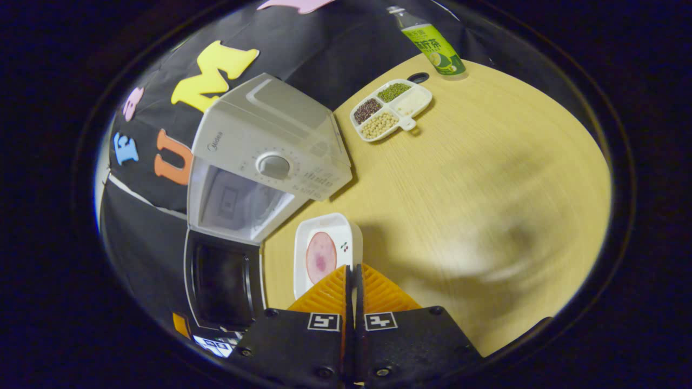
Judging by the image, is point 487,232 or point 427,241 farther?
point 427,241

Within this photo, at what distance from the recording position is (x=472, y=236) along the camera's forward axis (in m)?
0.140

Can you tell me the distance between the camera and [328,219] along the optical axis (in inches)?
7.71

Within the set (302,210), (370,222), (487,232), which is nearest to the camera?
(487,232)

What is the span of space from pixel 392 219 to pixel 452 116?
0.193 meters

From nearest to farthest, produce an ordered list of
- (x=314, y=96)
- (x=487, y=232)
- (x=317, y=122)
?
(x=487, y=232) → (x=317, y=122) → (x=314, y=96)

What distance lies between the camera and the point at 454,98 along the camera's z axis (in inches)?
7.55

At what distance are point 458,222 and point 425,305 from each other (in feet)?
0.366

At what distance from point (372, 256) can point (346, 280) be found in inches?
4.05

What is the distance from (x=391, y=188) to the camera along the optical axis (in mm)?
233

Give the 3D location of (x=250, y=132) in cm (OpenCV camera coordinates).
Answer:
(-11.2, -8.6, 16.0)

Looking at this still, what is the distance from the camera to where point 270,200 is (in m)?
0.394

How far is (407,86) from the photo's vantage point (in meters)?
0.251

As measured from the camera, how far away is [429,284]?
0.152 meters

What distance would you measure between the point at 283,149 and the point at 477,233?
0.246 metres

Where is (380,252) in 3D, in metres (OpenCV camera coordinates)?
(0.042, 0.080, 0.211)

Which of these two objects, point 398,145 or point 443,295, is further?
point 398,145

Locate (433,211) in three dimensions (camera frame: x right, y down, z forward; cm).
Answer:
(9.8, 1.7, 18.1)

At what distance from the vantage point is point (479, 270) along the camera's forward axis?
4.73 inches

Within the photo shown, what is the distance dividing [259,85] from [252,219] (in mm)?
405

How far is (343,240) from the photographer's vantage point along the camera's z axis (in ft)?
0.589

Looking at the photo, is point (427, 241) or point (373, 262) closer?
point (427, 241)

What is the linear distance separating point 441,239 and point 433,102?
0.799 ft
